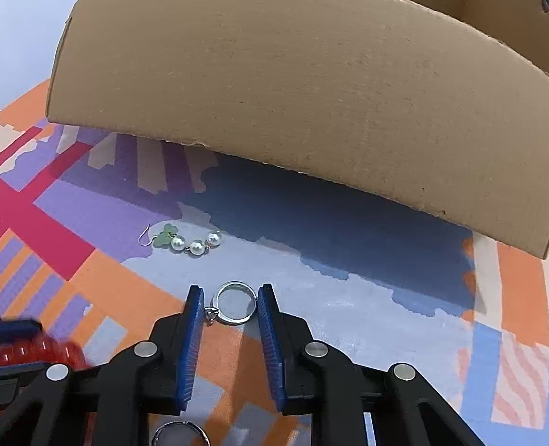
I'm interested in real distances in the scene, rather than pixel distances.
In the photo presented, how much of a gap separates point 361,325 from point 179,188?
4.61 inches

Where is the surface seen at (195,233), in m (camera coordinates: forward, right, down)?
(0.138, -0.038, 0.005)

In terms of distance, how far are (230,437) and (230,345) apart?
3.7 cm

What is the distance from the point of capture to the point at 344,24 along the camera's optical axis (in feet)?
0.301

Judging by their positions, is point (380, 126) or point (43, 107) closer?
point (380, 126)

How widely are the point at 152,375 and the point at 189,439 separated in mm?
42

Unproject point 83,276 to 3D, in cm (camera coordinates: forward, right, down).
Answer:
(11.5, -8.9, 2.5)

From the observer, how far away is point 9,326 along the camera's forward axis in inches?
3.04

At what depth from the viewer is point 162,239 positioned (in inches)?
5.20

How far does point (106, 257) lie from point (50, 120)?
85mm

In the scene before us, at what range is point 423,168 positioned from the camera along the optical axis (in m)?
0.098

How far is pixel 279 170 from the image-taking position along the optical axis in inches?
6.70

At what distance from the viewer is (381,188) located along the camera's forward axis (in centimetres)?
10.3

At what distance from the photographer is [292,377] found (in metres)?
0.065

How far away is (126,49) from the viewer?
10.3cm

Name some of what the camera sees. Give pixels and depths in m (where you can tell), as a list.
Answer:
- silver ring (234, 302)
- green-and-pearl earring (197, 247): 0.128 m
- open cardboard box (311, 98): 0.101 m

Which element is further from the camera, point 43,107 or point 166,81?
point 43,107

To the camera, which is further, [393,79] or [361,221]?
[361,221]
